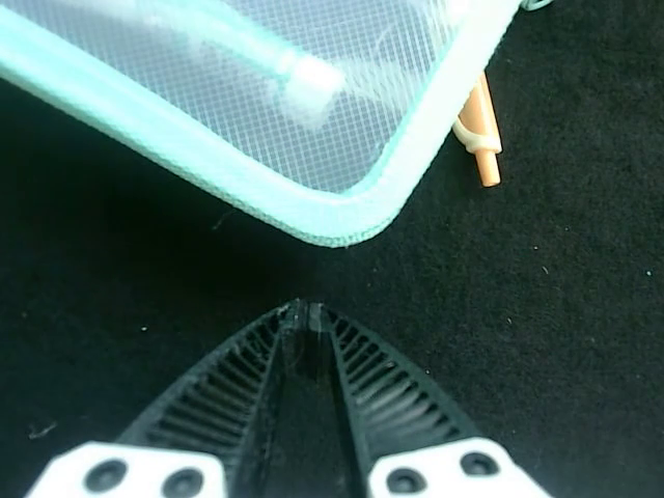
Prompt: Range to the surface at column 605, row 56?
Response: 18.3 centimetres

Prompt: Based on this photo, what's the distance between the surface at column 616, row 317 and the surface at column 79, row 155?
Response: 19.5 centimetres

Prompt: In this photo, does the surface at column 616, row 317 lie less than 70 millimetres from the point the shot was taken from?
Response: nope

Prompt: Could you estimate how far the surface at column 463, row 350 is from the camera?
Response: 16.2 centimetres

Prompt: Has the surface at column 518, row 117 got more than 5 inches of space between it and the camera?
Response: yep

